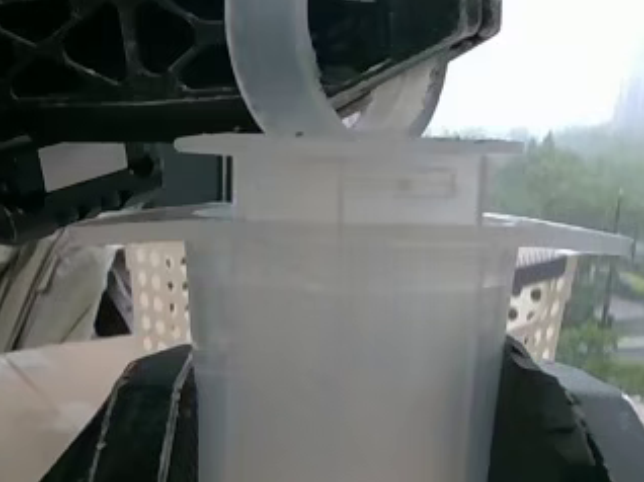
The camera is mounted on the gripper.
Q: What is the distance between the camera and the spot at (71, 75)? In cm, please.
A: About 11.0 cm.
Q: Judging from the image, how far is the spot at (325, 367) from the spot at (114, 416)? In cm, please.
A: 2.2 cm or so.
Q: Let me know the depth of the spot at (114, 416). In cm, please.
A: Around 7.7 cm.
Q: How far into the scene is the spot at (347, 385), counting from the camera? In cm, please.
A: It's about 8.1 cm away.
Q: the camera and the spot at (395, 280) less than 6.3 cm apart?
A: No
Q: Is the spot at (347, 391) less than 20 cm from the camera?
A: Yes
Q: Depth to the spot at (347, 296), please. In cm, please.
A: Roughly 8.0 cm.
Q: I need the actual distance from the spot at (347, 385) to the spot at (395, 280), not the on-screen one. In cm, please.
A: Approximately 1.2 cm.
